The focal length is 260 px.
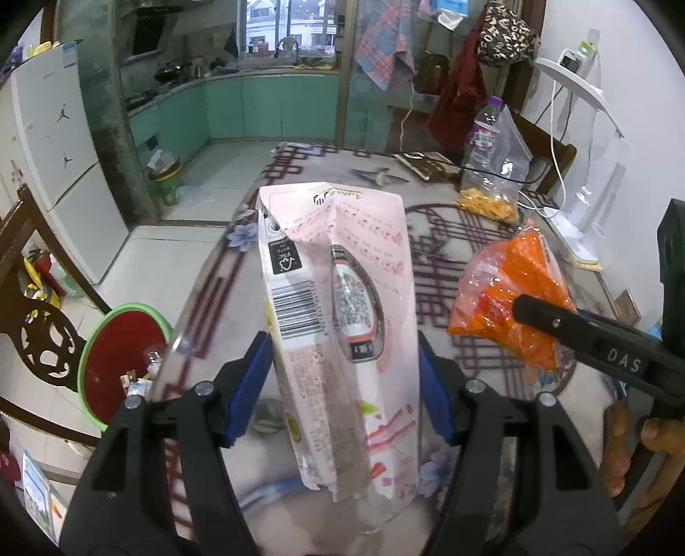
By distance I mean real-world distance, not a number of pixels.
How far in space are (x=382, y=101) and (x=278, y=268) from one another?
1149 millimetres

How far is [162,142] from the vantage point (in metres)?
1.59

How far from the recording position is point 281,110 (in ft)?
7.17

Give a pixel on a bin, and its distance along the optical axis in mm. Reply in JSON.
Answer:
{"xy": [123, 346], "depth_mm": 390}

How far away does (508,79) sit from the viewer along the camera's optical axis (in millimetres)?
740

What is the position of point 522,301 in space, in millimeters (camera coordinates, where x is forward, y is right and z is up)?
(144, 120, -22)

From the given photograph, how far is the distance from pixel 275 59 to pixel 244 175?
144.4 centimetres

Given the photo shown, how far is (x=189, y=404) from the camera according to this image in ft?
0.21

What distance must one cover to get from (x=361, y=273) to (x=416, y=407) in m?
0.06

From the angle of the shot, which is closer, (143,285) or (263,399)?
(263,399)

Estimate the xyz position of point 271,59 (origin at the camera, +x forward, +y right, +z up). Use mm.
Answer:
(2050, -735, 2193)

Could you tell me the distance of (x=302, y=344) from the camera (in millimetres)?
101

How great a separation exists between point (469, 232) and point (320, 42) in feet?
9.35

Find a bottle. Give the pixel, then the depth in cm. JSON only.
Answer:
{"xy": [483, 136], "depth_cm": 44.9}

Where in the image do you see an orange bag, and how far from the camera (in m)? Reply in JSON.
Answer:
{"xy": [508, 290], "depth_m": 0.159}

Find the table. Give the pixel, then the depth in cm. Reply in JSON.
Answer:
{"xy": [427, 265], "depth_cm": 40.1}

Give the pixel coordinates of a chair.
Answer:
(34, 325)

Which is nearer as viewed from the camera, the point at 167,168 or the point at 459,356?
the point at 459,356

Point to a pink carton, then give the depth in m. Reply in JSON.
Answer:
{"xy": [342, 315], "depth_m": 0.094}

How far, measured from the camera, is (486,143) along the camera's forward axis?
1.494 feet

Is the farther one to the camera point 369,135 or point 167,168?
point 167,168

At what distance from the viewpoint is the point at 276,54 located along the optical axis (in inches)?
79.39

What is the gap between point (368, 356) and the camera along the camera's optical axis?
9.1 centimetres
